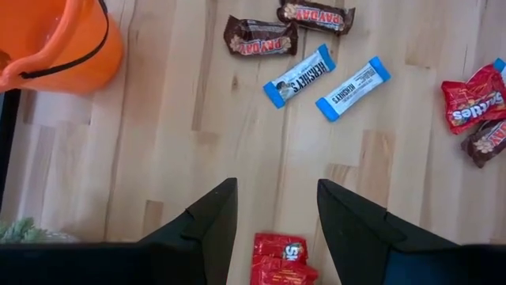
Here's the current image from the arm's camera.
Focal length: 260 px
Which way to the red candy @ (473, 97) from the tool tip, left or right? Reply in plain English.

To line up with the red candy @ (473, 97), the gripper must shift right.

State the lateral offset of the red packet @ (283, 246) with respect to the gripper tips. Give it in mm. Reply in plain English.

Seen from the wrist camera, the red packet @ (283, 246) is offset from the fingertips by 24 mm to the right.

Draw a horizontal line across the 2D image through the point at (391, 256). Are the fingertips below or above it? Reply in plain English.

The fingertips appear above the point at (391, 256) in the 2D image.

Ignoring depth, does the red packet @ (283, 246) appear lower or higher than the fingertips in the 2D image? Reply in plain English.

The red packet @ (283, 246) is lower in the 2D image.

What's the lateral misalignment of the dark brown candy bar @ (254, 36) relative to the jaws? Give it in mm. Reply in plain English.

To line the gripper up with the dark brown candy bar @ (254, 36), it needs to move 12 mm to the left.

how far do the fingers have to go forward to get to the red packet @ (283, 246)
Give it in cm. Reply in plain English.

Looking down the gripper's axis, the fingertips are behind the red packet @ (283, 246) by 15.9 cm.

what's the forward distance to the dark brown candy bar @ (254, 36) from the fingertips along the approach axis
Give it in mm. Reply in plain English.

To be level with the dark brown candy bar @ (254, 36), the gripper must still advance 246 mm.

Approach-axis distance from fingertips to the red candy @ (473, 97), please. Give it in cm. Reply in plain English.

The forward offset of the red candy @ (473, 97) from the gripper's fingertips along the approach axis is 21.6 cm.

